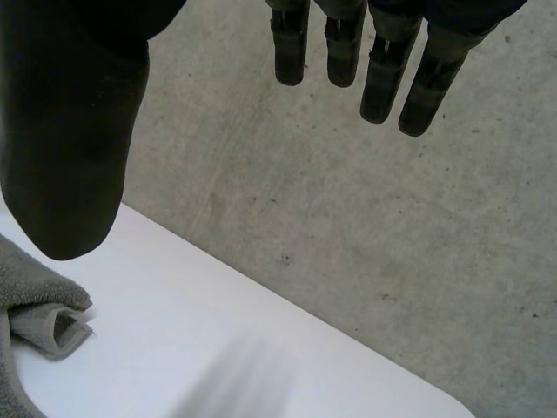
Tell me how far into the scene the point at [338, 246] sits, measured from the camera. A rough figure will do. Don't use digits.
Sixty-five centimetres.
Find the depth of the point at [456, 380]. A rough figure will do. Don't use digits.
Sixty-three centimetres.
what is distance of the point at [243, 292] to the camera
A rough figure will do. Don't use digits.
Sixty-four centimetres.
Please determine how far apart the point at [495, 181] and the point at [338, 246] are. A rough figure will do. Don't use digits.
Twenty-nine centimetres.
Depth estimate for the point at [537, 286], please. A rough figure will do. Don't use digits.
Fifty-eight centimetres.
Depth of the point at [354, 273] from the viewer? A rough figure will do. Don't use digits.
Sixty-five centimetres.
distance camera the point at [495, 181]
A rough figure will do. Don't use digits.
Fifty-eight centimetres.
